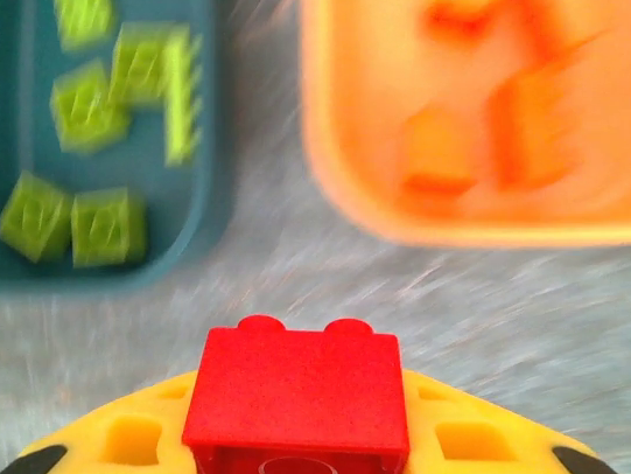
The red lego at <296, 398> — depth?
It's roughly 6.4 centimetres from the lens.
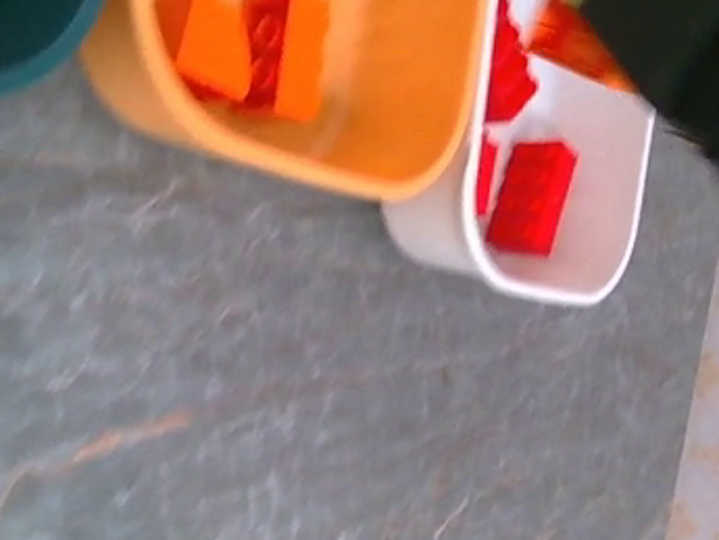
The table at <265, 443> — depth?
It's roughly 36.9 centimetres from the lens.
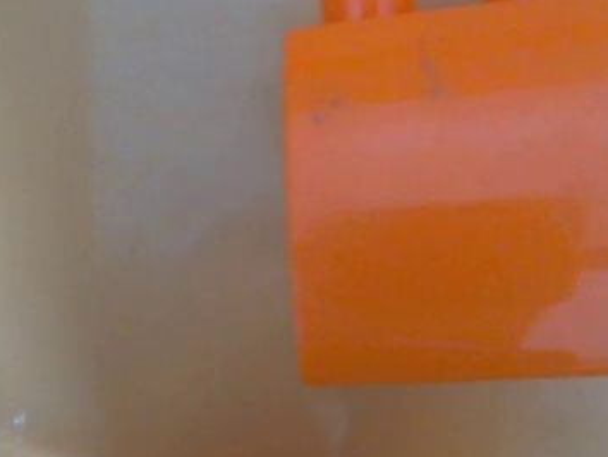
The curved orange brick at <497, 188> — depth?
It's roughly 5.7 centimetres from the lens.
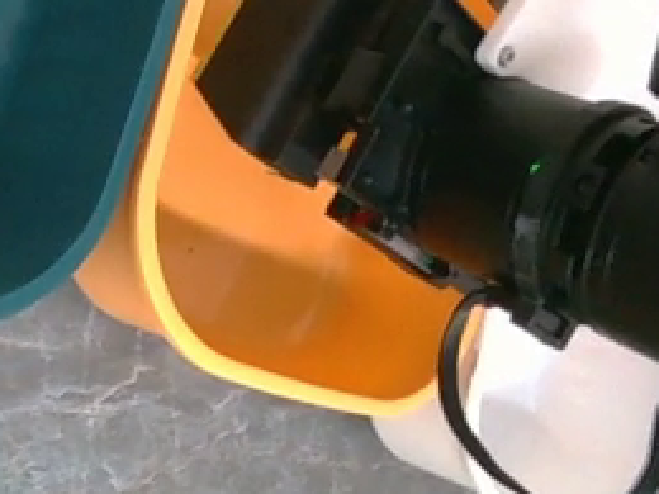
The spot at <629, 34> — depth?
It's roughly 48.4 centimetres from the lens.
